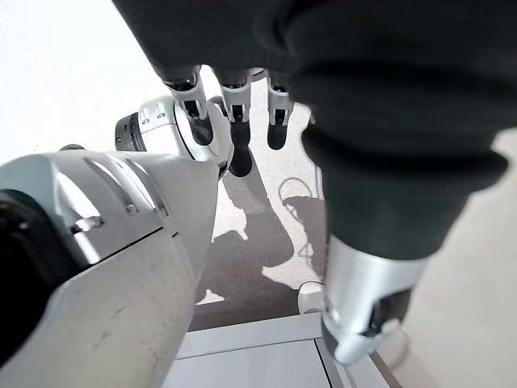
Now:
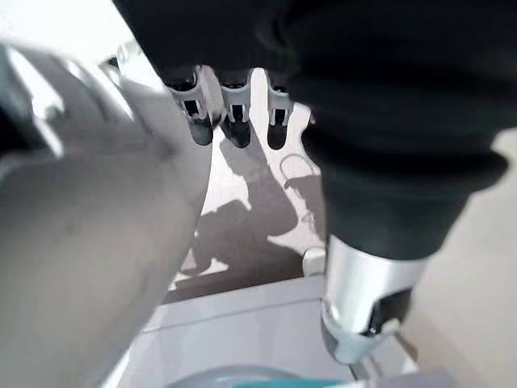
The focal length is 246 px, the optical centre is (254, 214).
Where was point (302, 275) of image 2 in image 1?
[298, 312]
